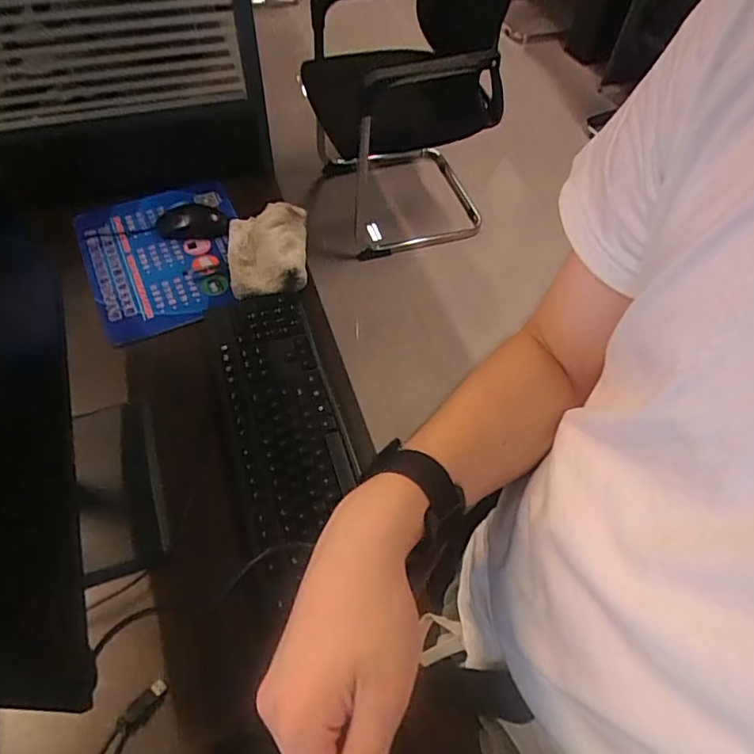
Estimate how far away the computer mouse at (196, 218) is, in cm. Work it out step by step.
Edges: (156, 222), (229, 220)
True size ≈ 11.9 cm
Size in pixels = √((229 − 156)² + (222 − 220)²) = 73 px
Focal length ≈ 540 px
Depth = focal length × true size / size in pixels = 540 × 11.9 / 73 = 88.0 cm
